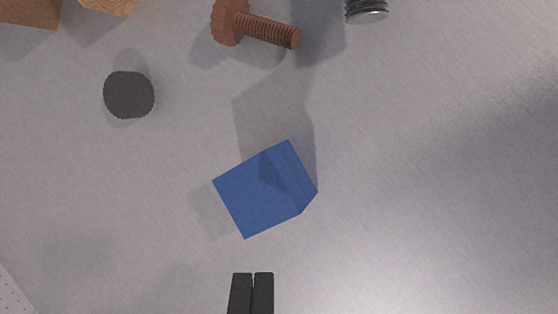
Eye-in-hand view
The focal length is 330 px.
The range from the camera to the block at (x=266, y=189) is 17.1 centimetres.
The distance between the camera and the cap at (x=128, y=94) comes out to 21.9 centimetres.
Looking through the camera, the bolt at (x=248, y=24) is about 17.6 centimetres away.
The segment joining the bolt at (x=248, y=24) and the cap at (x=128, y=94) has a length of 9.8 centimetres.
From the lens, pixel (x=254, y=271) is about 22.8 centimetres away.
Pixel (x=275, y=85) sits 19.7 centimetres from the camera.
